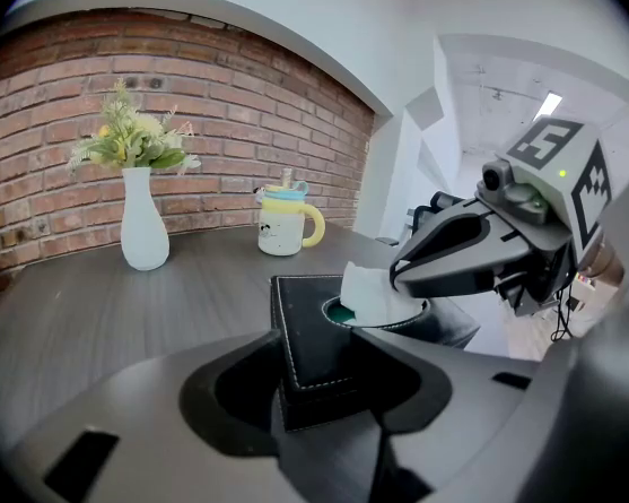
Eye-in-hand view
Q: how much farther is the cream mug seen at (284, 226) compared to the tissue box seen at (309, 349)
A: Depth difference is 29.9 cm.
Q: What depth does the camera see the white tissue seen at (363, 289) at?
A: Estimated at 15.3 cm.
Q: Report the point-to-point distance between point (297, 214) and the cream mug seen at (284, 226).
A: Around 4.5 cm.
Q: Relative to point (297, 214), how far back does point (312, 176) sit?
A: Looks like 34.1 cm.
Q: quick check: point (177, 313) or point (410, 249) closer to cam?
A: Going with point (410, 249).
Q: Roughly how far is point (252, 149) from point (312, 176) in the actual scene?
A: 30.7 cm or so.
